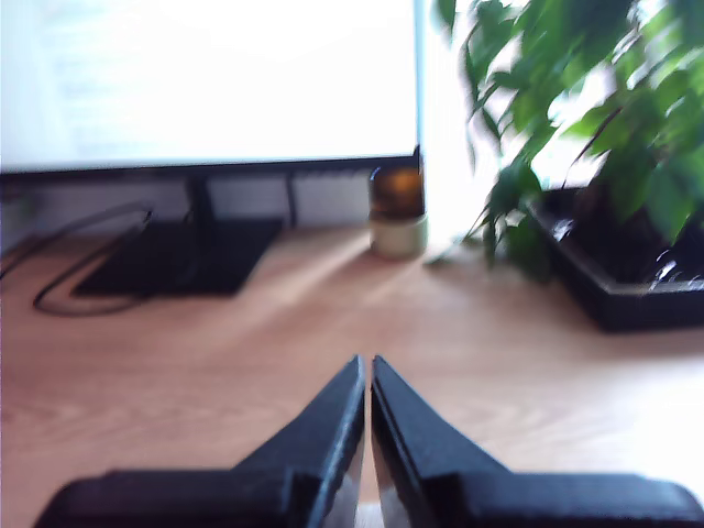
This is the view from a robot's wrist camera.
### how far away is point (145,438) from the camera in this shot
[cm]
33 centimetres.

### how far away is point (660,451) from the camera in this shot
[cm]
28 centimetres.

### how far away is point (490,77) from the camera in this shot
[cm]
40 centimetres.

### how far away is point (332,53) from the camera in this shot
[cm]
40 centimetres.

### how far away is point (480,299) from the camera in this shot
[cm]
43 centimetres.

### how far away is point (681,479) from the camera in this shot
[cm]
27 centimetres.

